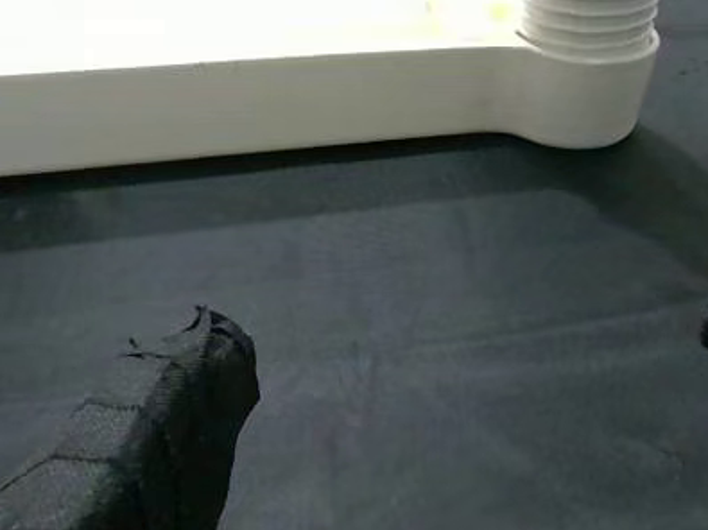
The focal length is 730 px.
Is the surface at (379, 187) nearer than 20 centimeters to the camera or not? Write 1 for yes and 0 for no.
0
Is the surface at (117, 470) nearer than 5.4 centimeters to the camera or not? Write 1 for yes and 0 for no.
0
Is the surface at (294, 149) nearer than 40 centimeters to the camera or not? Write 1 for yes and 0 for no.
1
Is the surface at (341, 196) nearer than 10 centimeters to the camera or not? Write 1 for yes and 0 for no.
0
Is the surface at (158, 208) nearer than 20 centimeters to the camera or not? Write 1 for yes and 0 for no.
0
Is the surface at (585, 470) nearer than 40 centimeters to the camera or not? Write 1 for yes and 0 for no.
1
